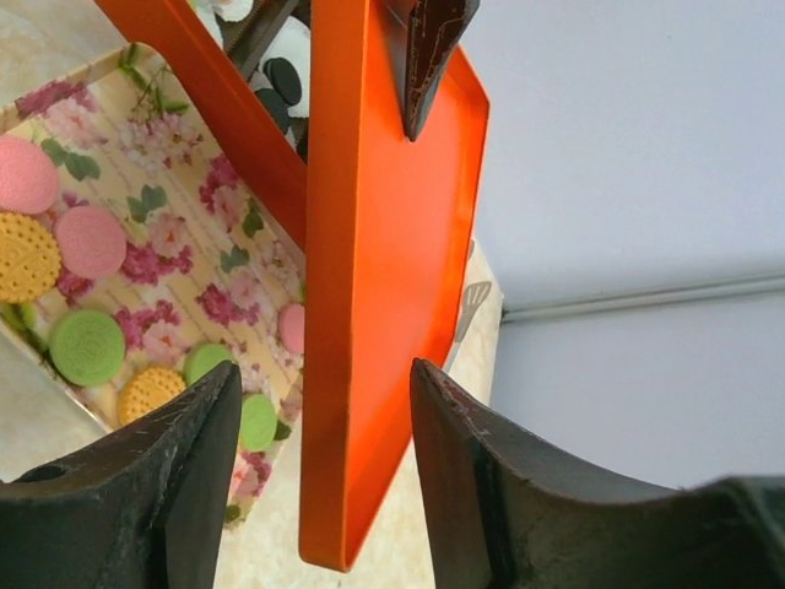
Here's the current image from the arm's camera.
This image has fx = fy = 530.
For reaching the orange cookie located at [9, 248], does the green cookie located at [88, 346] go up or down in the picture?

Up.

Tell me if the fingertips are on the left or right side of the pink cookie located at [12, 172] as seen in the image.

Right.

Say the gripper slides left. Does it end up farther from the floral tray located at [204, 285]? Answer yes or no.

No.

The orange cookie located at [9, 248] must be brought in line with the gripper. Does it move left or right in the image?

Right.

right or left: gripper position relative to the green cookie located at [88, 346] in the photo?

Right.

